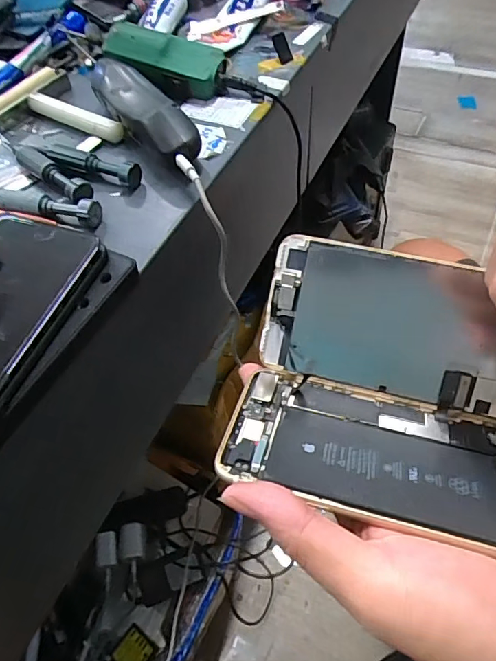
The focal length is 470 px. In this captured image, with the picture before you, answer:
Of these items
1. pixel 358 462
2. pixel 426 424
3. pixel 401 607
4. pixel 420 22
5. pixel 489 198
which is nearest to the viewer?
pixel 401 607

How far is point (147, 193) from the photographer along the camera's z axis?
0.34 m

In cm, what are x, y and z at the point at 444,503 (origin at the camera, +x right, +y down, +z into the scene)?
(8.4, 7.4, 20.1)

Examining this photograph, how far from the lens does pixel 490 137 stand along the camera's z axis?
1505mm

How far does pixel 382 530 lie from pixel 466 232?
4.062ft

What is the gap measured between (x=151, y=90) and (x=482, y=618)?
1.239 feet

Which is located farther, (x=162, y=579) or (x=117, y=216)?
(x=162, y=579)

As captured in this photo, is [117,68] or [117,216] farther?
[117,68]

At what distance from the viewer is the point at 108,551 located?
60.9 centimetres

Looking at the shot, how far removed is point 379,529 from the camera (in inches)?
7.53

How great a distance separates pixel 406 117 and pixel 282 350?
161.8 centimetres

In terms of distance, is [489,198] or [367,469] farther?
[489,198]

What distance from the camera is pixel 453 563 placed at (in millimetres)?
172

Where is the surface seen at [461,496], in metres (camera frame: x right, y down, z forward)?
(0.093, 0.072, 0.204)

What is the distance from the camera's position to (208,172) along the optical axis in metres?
0.34

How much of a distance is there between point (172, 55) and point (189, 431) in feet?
1.64

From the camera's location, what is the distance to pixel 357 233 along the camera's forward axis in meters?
0.86

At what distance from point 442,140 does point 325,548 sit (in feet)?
5.38

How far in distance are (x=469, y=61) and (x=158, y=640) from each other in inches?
81.63

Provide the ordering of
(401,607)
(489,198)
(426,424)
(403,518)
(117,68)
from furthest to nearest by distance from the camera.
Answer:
(489,198) → (117,68) → (426,424) → (403,518) → (401,607)

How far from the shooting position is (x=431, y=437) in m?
0.23

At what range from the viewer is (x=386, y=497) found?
0.662ft

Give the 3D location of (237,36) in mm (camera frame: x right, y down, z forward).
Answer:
(-10, -282, 448)
